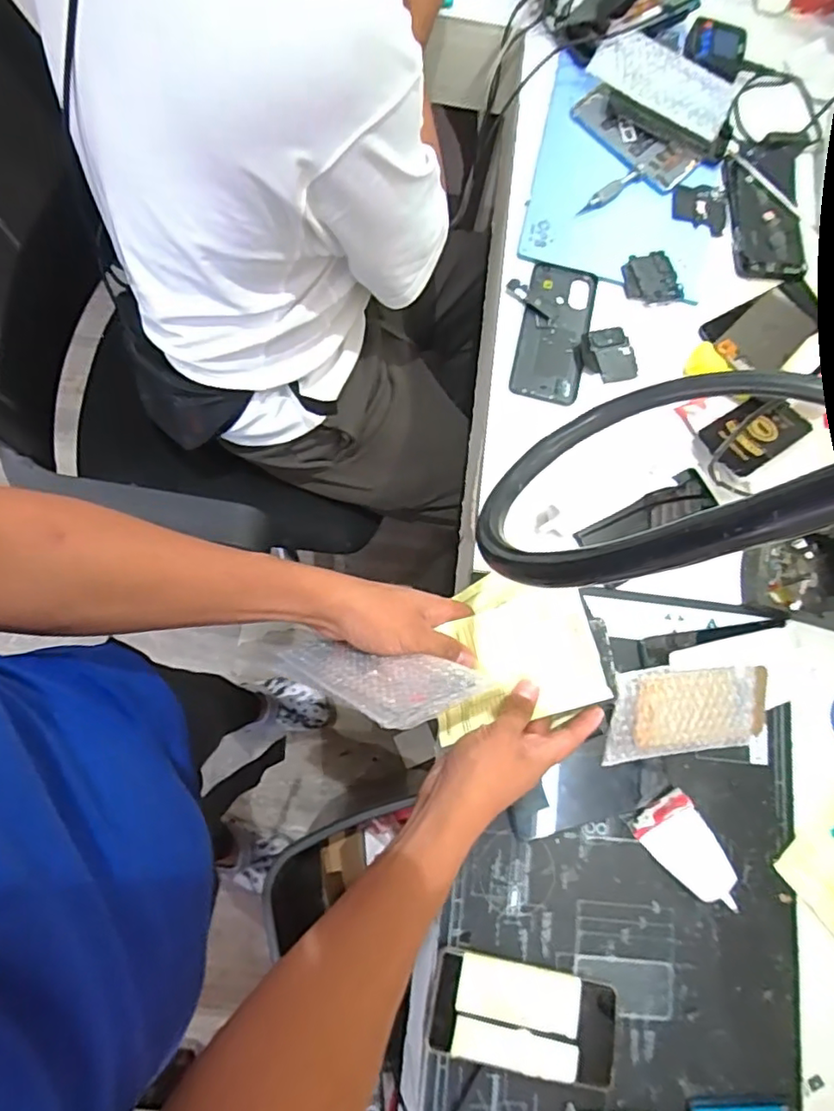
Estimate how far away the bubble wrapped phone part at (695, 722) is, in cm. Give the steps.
Edge pixels: (609, 723), (765, 699)
Actual span across the line of sight ≈ 14.8 cm
Span in the image = √((765 − 609)² + (723 − 699)²) = 158 px
Focal length ≈ 580 px
Distance from the camera = focal length × actual span ÷ span in the image = 580 × 14.8 ÷ 158 = 54.3 cm
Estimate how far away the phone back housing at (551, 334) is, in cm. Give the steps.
Edge pixels: (557, 266), (534, 400)
Actual span across the line of sight ≈ 15.0 cm
Span in the image = √((557 − 534)² + (400 − 266)²) = 136 px
Distance from the camera = focal length × actual span ÷ span in the image = 580 × 15.0 ÷ 136 = 64.0 cm
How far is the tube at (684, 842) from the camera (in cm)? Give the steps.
Edge pixels: (644, 809), (737, 910)
Actual span across the line of sight ≈ 12.6 cm
Span in the image = √((737 − 644)² + (910 − 809)²) = 137 px
Distance from the camera = focal length × actual span ÷ span in the image = 580 × 12.6 ÷ 137 = 53.3 cm
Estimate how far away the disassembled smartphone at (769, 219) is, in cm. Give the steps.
Edge pixels: (759, 143), (767, 279)
Actual span across the line of sight ≈ 16.0 cm
Span in the image = √((767 − 759)² + (279 − 143)²) = 136 px
Distance from the camera = focal length × actual span ÷ span in the image = 580 × 16.0 ÷ 136 = 68.2 cm
